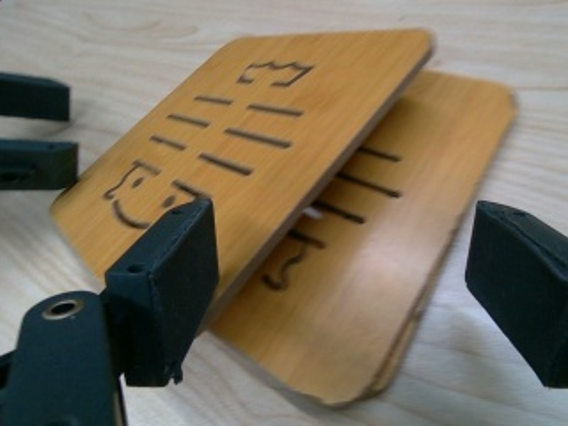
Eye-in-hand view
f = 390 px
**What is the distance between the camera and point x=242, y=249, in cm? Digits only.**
11.7

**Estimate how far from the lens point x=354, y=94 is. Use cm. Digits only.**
13.9

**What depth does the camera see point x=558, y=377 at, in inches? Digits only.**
2.5

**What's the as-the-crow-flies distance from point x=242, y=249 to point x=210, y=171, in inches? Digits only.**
1.8

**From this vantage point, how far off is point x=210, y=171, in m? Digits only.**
0.150

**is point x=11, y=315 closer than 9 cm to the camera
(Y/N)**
N

